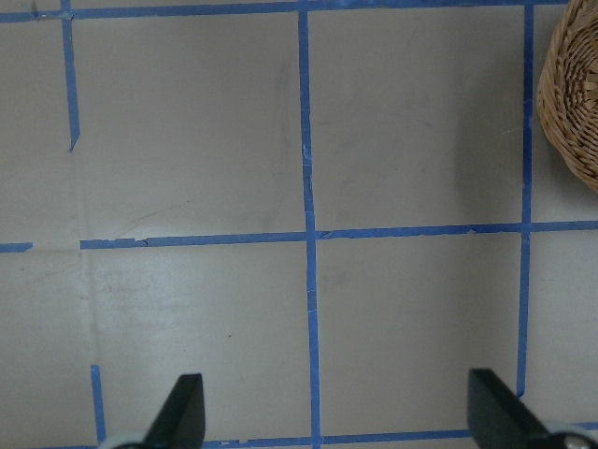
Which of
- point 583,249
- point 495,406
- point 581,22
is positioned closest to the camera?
point 495,406

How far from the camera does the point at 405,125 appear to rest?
45.8cm

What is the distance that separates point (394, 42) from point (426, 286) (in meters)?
0.263

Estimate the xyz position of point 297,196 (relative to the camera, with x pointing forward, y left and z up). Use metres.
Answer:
(0.465, 0.008, 0.026)

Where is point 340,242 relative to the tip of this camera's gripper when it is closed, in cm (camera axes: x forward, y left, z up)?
(31.2, -2.8, 3.7)

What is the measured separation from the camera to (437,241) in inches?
18.65

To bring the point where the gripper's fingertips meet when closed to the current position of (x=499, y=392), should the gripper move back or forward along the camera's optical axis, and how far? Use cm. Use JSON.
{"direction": "back", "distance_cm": 3.2}

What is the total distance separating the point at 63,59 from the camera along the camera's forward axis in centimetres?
44.2

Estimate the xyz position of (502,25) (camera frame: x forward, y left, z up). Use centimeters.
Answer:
(44.8, -20.6, 20.4)

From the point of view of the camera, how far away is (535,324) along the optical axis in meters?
0.487

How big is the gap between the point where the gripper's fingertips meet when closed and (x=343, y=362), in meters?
0.344

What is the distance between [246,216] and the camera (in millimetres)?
466

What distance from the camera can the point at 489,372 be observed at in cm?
14.1

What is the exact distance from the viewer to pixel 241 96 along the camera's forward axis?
1.479ft

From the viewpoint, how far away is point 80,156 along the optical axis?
0.454 metres

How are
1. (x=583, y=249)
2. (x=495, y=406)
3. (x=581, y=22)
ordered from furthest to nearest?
(x=583, y=249) > (x=581, y=22) > (x=495, y=406)

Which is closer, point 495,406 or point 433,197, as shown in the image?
point 495,406

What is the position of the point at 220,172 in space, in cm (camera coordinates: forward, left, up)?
(46.0, 9.0, 5.2)

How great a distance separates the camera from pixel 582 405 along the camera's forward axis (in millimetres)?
500

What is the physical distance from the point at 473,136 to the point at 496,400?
1.268ft

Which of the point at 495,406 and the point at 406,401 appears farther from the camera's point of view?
the point at 406,401

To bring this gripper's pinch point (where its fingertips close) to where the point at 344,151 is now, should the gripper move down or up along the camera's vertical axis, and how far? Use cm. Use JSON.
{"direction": "up", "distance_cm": 13.5}

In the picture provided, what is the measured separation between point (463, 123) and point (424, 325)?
225 mm

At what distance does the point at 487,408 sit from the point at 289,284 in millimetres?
353

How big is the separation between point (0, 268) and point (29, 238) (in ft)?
0.155

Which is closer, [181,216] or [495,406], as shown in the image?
[495,406]

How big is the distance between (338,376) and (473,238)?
8.45 inches
